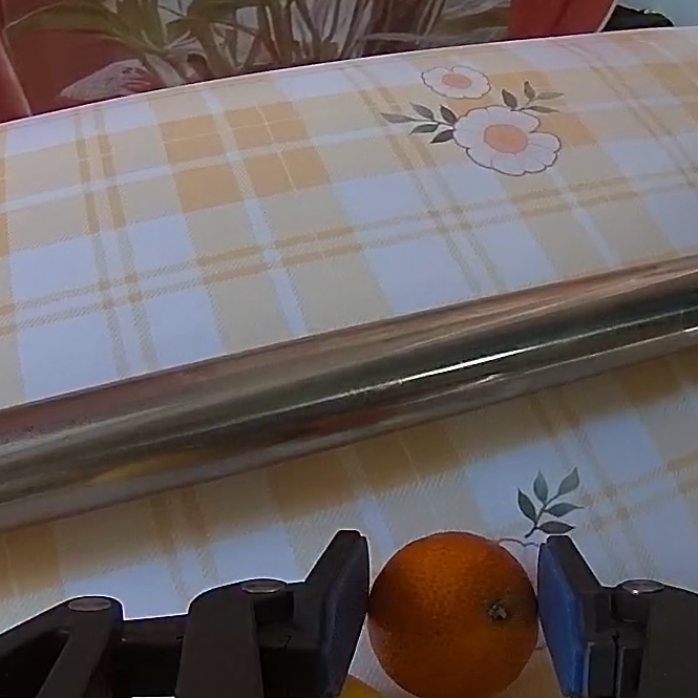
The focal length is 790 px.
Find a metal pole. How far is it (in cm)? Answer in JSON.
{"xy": [127, 440], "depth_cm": 15.4}
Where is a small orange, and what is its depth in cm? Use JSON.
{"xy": [453, 610], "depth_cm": 13.0}
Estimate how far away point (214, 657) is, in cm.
8.0
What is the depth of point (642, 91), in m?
0.287
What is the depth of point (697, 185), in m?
0.259
